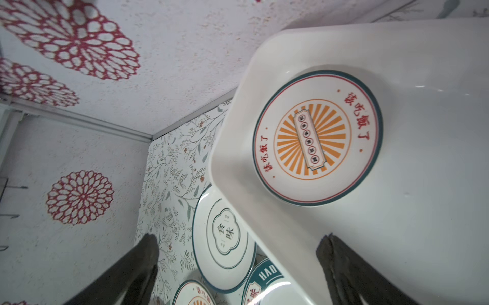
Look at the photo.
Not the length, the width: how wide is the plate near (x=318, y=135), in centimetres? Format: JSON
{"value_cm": 17.9}
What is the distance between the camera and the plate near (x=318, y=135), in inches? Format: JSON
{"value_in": 9.4}
